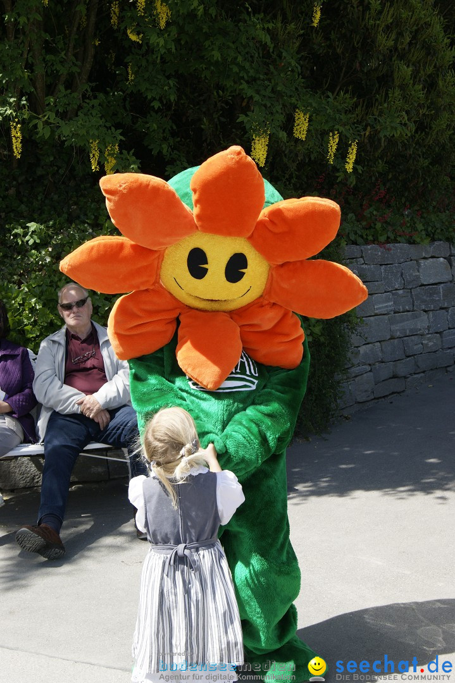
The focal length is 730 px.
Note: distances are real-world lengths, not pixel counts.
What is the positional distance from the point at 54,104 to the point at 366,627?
5.20m

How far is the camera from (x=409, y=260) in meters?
9.12

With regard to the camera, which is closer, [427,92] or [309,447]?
[309,447]

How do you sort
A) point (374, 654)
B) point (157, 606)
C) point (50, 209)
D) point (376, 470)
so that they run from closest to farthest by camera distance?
point (157, 606)
point (374, 654)
point (376, 470)
point (50, 209)

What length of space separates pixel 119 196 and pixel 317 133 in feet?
17.8

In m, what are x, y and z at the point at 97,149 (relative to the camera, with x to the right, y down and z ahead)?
(-1.19, -1.75, 6.66)

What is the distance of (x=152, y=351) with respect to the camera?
304 centimetres

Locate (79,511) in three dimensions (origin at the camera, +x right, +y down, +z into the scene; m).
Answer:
(-1.06, 1.22, 5.25)

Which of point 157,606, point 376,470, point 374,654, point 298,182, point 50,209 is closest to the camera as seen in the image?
point 157,606

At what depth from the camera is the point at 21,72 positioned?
624 centimetres

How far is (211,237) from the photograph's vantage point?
2896mm

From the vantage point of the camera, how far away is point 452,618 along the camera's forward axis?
11.4 feet

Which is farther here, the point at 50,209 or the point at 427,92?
the point at 427,92

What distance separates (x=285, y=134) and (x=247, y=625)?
512 cm

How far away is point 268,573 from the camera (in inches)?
112

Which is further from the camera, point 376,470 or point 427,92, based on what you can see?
point 427,92

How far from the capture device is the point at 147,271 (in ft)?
9.73

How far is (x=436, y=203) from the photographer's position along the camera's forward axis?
1028 centimetres

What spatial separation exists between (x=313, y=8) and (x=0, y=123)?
11.4 feet

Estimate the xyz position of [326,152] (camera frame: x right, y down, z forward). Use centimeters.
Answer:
(113, -216, 838)

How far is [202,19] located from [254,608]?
17.9ft

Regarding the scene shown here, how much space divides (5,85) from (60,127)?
1.88 ft

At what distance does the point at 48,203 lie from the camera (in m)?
7.58
